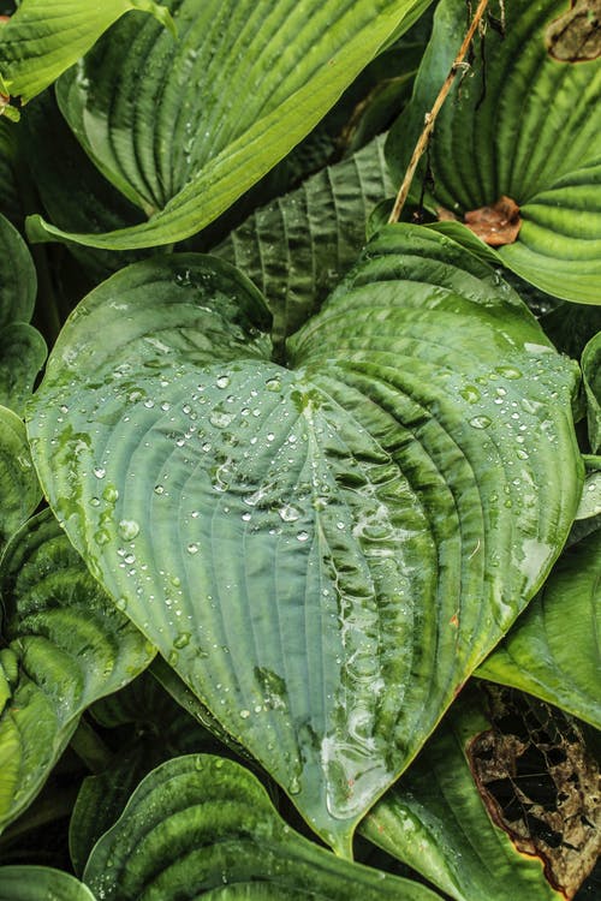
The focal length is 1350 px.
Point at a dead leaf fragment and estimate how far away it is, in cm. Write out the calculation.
Location: (495, 222)
Edges: (468, 226), (521, 219)
Apparent size = sqrt((521 - 468)^2 + (226 - 219)^2) = 53 px
Real size: about 2.8 cm
Distance from the camera = focal length * real size / apparent size = 1350 * 2.8 / 53 = 71.3 cm
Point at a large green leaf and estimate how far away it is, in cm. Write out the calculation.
Location: (313, 495)
Edges: (168, 260), (442, 706)
Apparent size = sqrt((442 - 168)^2 + (706 - 260)^2) = 523 px
Real size: about 21.5 cm
Distance from the camera = focal length * real size / apparent size = 1350 * 21.5 / 523 = 55.5 cm
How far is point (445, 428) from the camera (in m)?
0.56
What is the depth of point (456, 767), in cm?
54.9
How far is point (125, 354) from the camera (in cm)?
61.7
